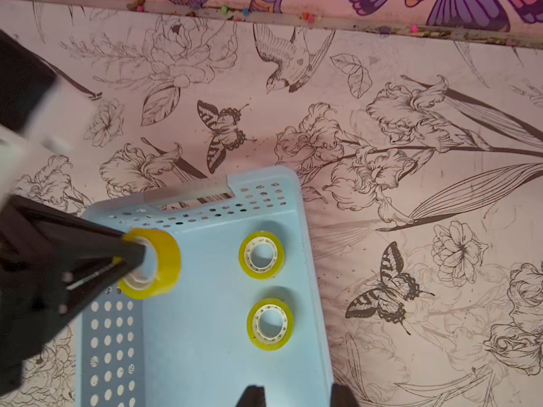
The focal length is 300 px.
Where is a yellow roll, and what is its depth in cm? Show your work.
Location: (266, 342)
Opposite edges: (247, 324), (293, 324)
Size in pixels = 293 - 247 = 46 px
Real size ≈ 4.8 cm
Distance = focal length * real size / size in pixels = 300 * 4.8 / 46 = 31.3 cm
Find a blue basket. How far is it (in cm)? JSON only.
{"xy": [170, 361], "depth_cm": 33.0}
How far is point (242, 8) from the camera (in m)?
0.437
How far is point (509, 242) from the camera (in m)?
0.316
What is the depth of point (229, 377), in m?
0.320
